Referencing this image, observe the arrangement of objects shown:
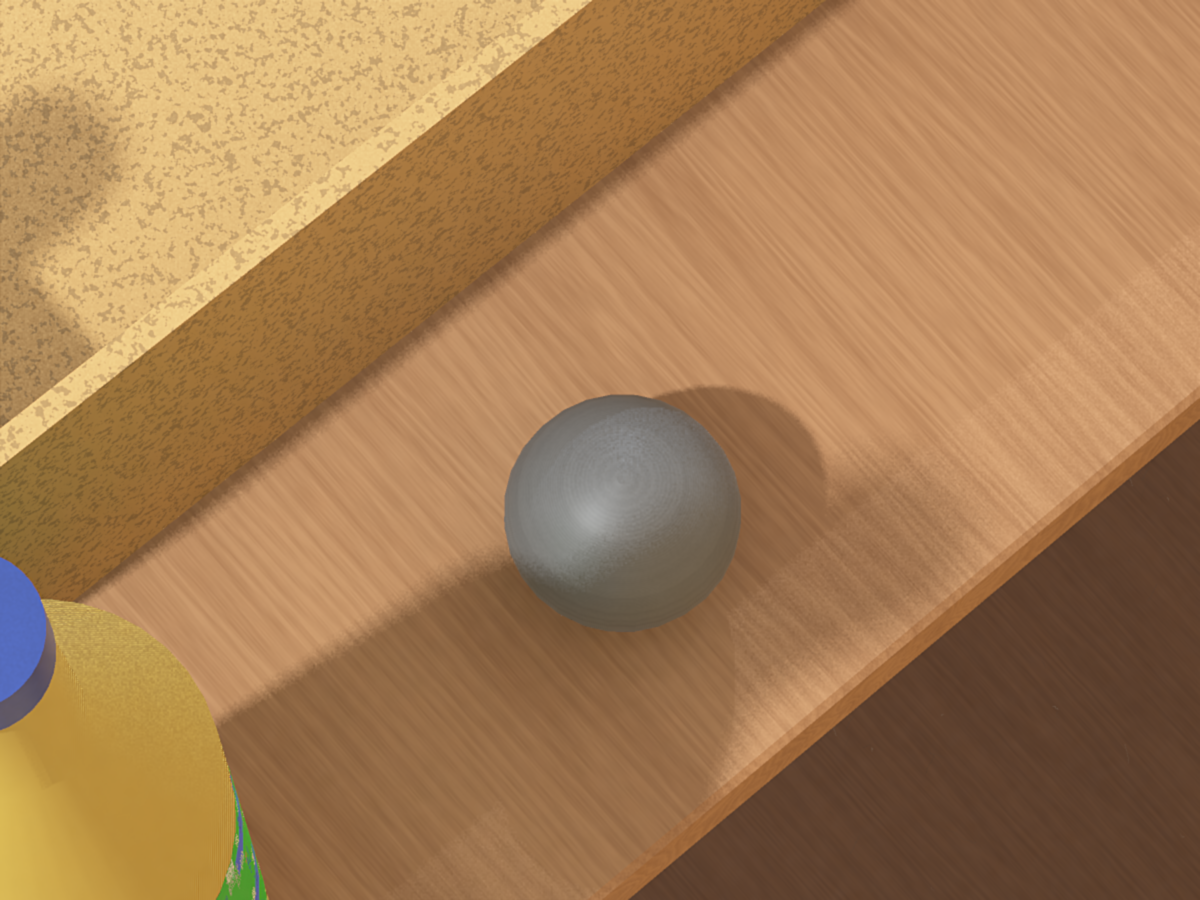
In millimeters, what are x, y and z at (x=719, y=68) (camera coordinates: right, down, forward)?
(30, -95, 1188)

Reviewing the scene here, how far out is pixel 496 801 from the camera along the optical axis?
1144mm

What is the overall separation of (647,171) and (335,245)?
0.430ft

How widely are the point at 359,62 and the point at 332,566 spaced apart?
131 millimetres

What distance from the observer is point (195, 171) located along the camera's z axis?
118.9 centimetres

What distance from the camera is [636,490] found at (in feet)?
3.64

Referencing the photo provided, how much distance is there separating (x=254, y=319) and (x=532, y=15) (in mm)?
94

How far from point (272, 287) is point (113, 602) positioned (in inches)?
4.65

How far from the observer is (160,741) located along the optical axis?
93.2cm

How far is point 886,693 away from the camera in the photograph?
180.9 centimetres

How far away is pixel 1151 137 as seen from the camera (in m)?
1.20

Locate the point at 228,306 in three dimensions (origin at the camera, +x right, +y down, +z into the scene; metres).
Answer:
(-0.083, -0.032, 1.066)

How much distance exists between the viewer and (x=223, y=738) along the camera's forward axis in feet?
3.77

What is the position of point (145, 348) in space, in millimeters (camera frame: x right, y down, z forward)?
(-100, -22, 1051)

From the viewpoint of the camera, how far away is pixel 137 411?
1.08 metres

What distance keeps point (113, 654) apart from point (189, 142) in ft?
0.93

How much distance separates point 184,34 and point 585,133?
11.5 cm

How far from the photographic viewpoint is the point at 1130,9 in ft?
3.96
